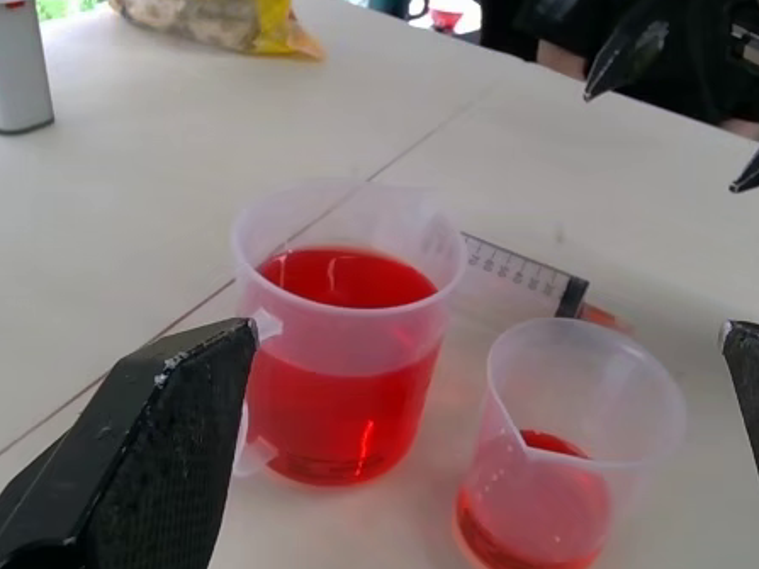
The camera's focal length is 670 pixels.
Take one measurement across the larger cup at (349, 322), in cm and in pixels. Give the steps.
Real span ≈ 13.3 cm
Edges: (349, 180), (349, 483)
Apparent span = 483 - 180 = 303 px
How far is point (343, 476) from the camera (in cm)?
29.1
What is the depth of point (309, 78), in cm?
62.3
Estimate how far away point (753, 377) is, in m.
0.09
